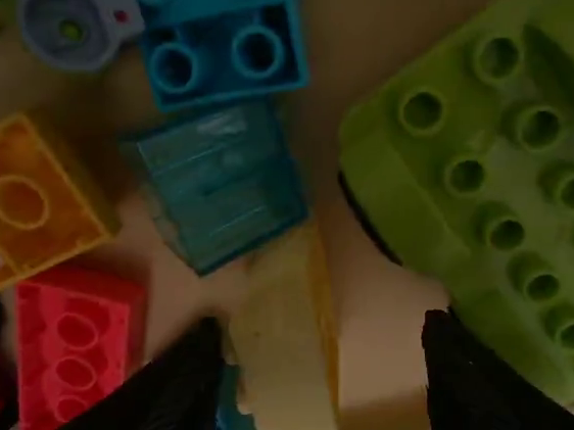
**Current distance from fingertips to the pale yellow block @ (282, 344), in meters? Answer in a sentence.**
The distance separating the pale yellow block @ (282, 344) from the fingertips is 0.014 m.

